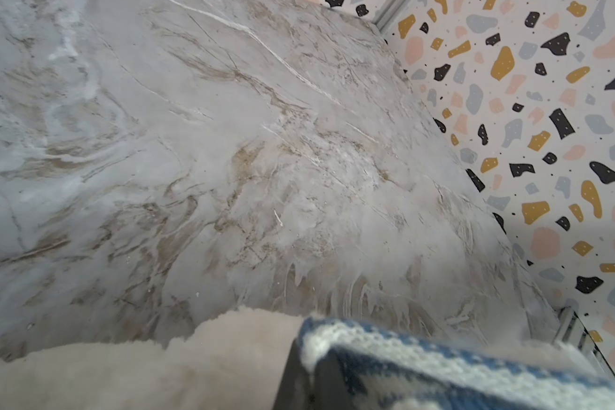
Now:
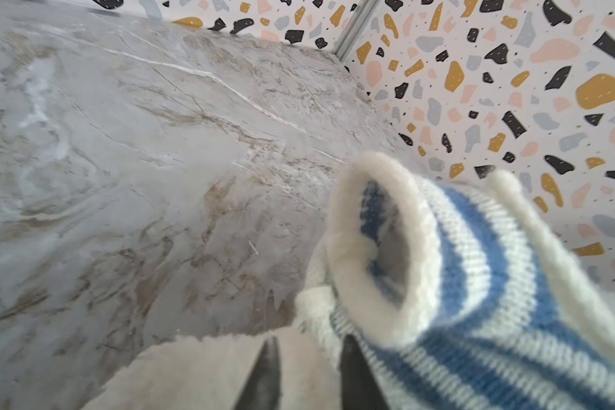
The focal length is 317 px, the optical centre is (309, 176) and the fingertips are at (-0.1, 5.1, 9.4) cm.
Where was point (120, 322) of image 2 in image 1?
[140, 278]
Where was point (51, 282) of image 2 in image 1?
[72, 228]
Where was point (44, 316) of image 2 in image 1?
[64, 262]
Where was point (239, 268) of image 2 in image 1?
[262, 238]
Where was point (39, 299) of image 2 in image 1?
[59, 244]
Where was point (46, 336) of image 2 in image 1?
[65, 283]
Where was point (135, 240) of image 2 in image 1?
[159, 195]
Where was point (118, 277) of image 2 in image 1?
[140, 231]
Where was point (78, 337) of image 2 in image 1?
[96, 288]
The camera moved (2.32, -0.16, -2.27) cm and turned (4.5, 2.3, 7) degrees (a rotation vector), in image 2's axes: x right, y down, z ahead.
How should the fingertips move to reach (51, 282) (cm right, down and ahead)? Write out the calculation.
Match in image 1: (72, 228)
Lens distortion: small
Without the rotation = (72, 228) rotated by (-4.5, -2.3, -7) degrees = (57, 287)
Shift in x = 57 - 51 = 6 px, too small to triangulate
Depth by eye ~ 24.6 cm
Right of the camera ~ -20.1 cm
Down from the camera ~ 7.6 cm
Offset = (right, down, depth) - fingertips = (-20.1, 7.6, 24.6) - (-0.1, 5.1, 9.4) = (-20.0, 2.5, 15.2) cm
Between the fingers? no
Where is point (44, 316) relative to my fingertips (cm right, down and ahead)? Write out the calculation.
Match in image 1: (64, 262)
Lens distortion: small
Without the rotation = (64, 262) rotated by (-4.5, -2.3, -7) degrees = (50, 325)
Shift in y = 325 - 316 = 9 px, too small to triangulate
Depth by eye ~ 23.2 cm
Right of the camera ~ -19.4 cm
Down from the camera ~ 9.5 cm
Offset = (right, down, depth) - fingertips = (-19.4, 9.5, 23.2) - (-0.1, 5.1, 9.4) = (-19.3, 4.4, 13.8) cm
Between the fingers? no
